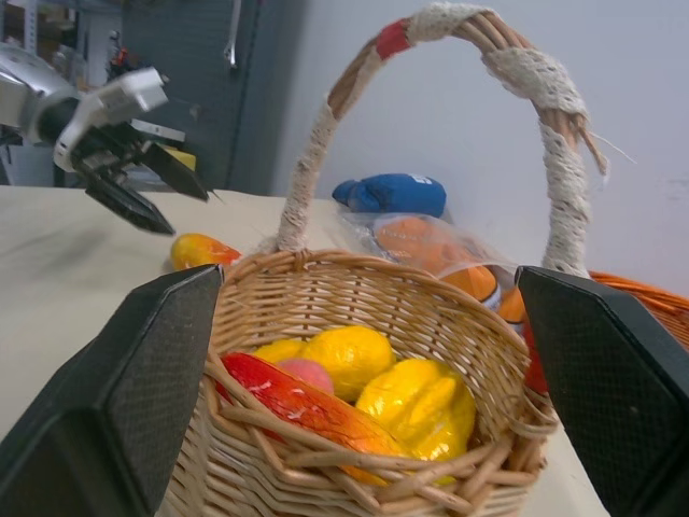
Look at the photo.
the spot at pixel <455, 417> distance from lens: 271 mm
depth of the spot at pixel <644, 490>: 61 mm
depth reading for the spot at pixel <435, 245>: 608 mm
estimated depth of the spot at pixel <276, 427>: 155 mm
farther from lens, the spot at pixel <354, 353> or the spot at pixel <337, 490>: The spot at pixel <354, 353>
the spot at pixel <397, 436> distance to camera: 253 mm
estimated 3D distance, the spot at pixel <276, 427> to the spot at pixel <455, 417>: 157 mm
